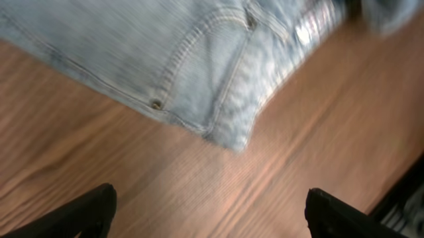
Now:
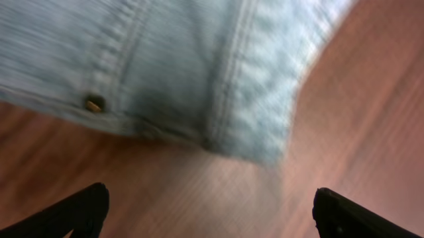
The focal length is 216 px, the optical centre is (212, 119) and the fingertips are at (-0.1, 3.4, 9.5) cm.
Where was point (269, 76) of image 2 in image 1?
[244, 103]
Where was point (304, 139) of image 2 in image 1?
[260, 141]
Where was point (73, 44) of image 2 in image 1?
[152, 75]
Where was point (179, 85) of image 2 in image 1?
[197, 101]
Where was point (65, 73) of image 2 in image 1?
[147, 88]
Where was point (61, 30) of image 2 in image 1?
[147, 67]
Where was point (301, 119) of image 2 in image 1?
[260, 130]
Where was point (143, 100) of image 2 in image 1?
[178, 106]
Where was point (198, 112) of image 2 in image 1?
[205, 117]
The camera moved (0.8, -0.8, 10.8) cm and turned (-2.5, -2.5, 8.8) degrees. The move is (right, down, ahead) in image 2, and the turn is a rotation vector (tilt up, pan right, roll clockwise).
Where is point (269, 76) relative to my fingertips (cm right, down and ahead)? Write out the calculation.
Same point in image 1: (244, 103)
Lens distortion: small
With the camera's turn undone = (244, 103) rotated by (2.5, 2.5, -8.8) degrees = (250, 88)
Parallax in x = 250 - 269 = -19 px
Pixels from centre = 250 - 212 = 38 px
Depth = (focal length * move right - pixels from centre * move ahead) / parallax = (216 * 0.8 - 38 * 10.8) / (-19) = (172.8 - 410.4) / (-19) = -237.6 / (-19) = 12.5 cm
Right of the camera = (x - centre x) * depth / focal length = (269 - 212) * 12.5 / 216 = 3.3 cm
Down from the camera = (y - centre y) * depth / focal length = (76 - 119) * 12.5 / 216 = -2.5 cm
Offset = (right, down, depth) - fingertips = (3.3, -2.5, 12.5) - (-0.1, 3.4, 9.5) = (3.4, -5.9, 3.0) cm
Between the fingers? no
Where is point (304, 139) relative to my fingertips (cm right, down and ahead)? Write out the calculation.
Same point in image 1: (260, 141)
Lens distortion: small
With the camera's turn undone = (260, 141) rotated by (2.5, 2.5, -8.8) degrees = (272, 123)
Parallax in x = 272 - 304 = -32 px
Pixels from centre = 272 - 212 = 60 px
Depth = (focal length * move right - pixels from centre * move ahead) / parallax = (216 * 0.8 - 60 * 10.8) / (-32) = (172.8 - 648) / (-32) = -475.2 / (-32) = 14.8 cm
Right of the camera = (x - centre x) * depth / focal length = (304 - 212) * 14.8 / 216 = 6.3 cm
Down from the camera = (y - centre y) * depth / focal length = (139 - 119) * 14.8 / 216 = 1.4 cm
Offset = (right, down, depth) - fingertips = (6.3, 1.4, 14.8) - (-0.1, 3.4, 9.5) = (6.4, -2.0, 5.3) cm
Between the fingers? no
